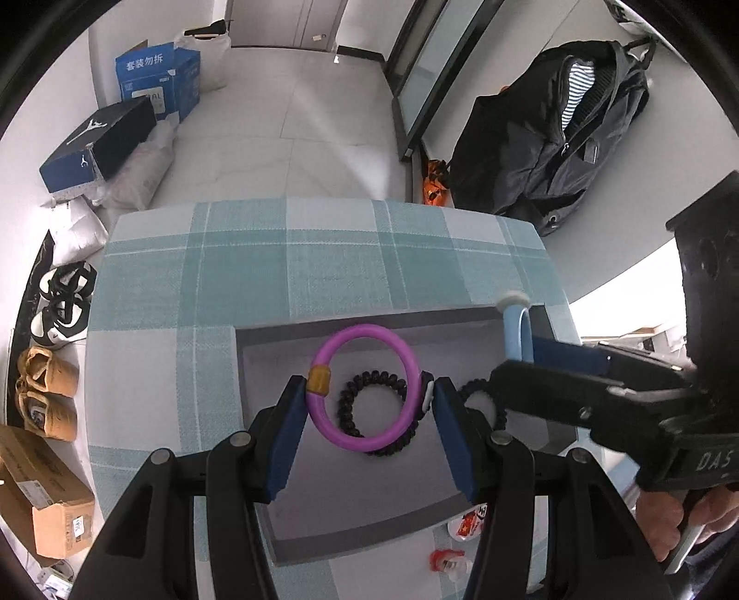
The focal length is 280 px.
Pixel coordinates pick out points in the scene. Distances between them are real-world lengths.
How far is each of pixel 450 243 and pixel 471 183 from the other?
0.990 ft

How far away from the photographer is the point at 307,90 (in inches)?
41.04

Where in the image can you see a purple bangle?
(367, 436)

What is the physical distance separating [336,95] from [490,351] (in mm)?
1422

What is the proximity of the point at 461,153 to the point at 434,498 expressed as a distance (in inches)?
22.23

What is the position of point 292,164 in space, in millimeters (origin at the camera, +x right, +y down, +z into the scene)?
(-249, -486, 802)

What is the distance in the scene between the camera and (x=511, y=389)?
0.090 meters

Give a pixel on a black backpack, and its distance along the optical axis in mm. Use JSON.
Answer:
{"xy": [554, 129], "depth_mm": 247}

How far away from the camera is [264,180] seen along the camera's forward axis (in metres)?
0.745

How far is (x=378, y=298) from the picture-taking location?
196mm

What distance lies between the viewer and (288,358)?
15.9cm

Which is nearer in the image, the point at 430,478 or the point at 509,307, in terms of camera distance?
the point at 509,307

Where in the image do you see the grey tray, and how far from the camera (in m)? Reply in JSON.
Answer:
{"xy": [327, 492], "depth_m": 0.136}

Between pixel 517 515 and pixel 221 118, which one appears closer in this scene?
pixel 517 515

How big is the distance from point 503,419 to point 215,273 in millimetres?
224

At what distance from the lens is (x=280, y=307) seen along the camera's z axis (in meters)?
0.172

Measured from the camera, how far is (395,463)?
15.4 cm

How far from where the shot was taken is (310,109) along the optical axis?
96.9 centimetres

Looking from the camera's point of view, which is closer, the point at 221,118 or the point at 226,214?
the point at 226,214

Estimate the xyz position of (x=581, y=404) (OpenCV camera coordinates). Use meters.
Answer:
(0.068, 0.029, 0.069)

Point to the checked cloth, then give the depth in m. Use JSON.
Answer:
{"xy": [322, 259], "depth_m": 0.193}
